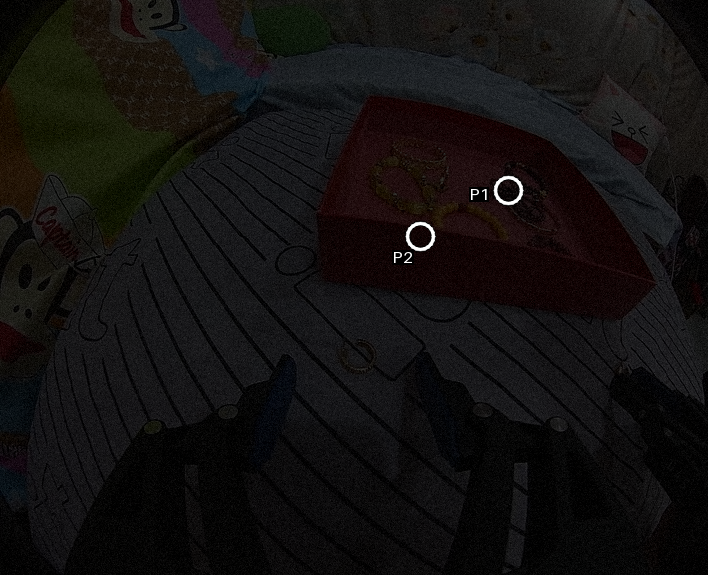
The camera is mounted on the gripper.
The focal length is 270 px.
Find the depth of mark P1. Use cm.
22.1
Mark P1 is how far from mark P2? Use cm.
17.3
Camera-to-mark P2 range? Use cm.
11.7
